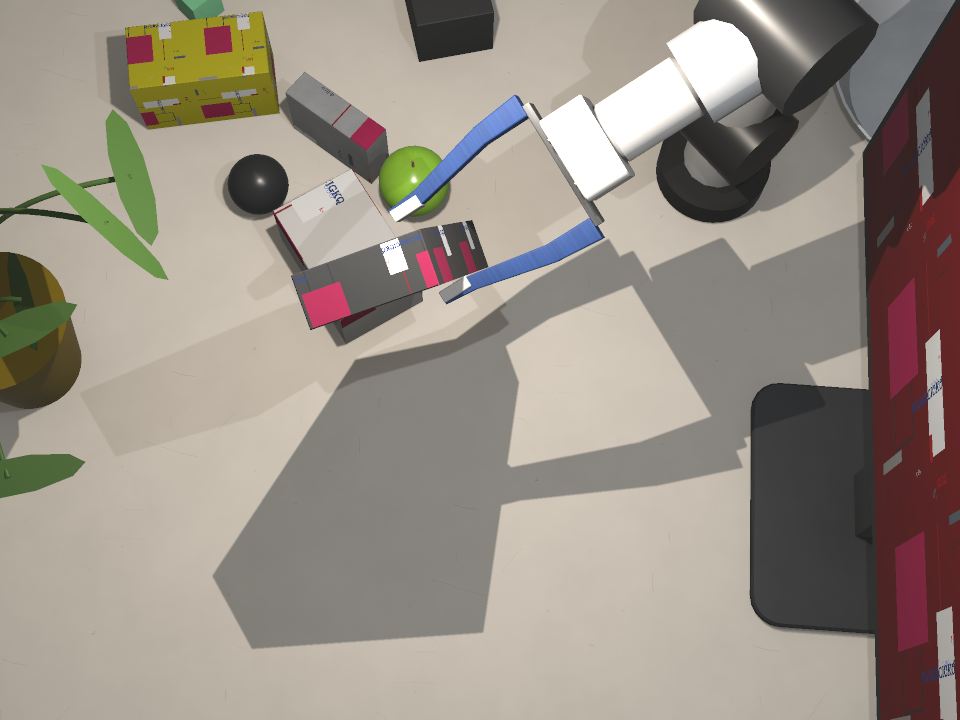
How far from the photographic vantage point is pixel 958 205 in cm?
91.7

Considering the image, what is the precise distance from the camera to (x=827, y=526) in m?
1.151

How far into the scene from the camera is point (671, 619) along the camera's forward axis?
1133mm

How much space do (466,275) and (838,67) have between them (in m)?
0.283

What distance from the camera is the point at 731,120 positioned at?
1121 mm

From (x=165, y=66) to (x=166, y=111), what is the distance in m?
0.052

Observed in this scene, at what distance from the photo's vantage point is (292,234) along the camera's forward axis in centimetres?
117.6

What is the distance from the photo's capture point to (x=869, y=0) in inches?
50.96

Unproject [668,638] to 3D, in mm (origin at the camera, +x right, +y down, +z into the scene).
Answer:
(162, 240, 1127)

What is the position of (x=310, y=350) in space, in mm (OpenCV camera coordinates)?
(-157, -9, 1208)

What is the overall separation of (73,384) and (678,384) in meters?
0.553

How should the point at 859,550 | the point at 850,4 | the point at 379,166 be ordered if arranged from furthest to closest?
the point at 379,166 → the point at 859,550 → the point at 850,4

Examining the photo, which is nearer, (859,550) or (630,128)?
(630,128)

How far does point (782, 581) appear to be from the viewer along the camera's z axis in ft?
3.722

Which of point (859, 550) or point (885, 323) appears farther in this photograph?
point (859, 550)

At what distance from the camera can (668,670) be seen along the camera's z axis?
1.119 m

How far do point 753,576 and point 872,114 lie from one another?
0.481m
